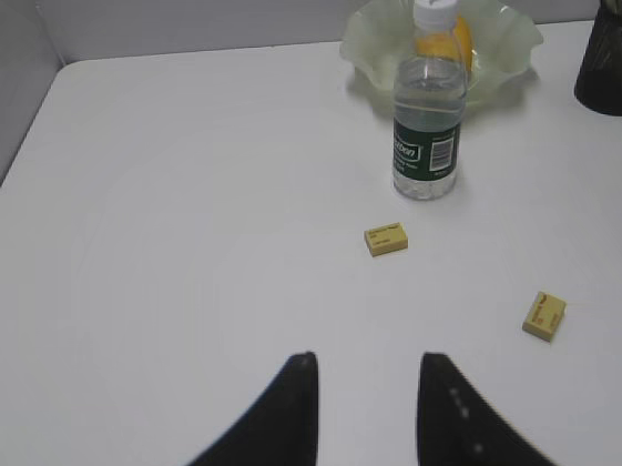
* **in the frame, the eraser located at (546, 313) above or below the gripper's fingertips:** above
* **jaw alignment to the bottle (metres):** 0.06 to the right / 0.05 up
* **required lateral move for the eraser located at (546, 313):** right
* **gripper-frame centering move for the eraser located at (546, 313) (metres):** 0.14 to the right / 0.12 down
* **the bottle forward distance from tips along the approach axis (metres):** 0.35
